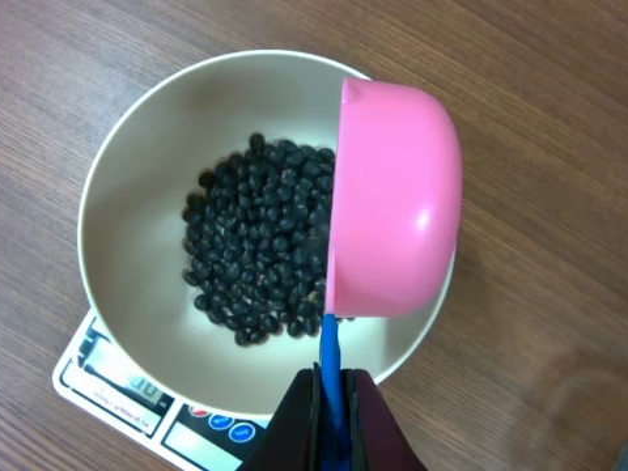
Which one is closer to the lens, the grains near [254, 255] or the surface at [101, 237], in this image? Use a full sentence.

Between the grains near [254, 255] and the surface at [101, 237], the one that comes first in depth is the surface at [101, 237].

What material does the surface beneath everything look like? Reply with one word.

Wood

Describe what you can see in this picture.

Your dark gripper holds a pink cup with a blue handle over a white bowl of small black beans, which sits on a digital scale on a brown wood-grain surface.

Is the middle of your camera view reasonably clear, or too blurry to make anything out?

It is a little soft, but clear enough to make out the main objects.

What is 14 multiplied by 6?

It's 84.

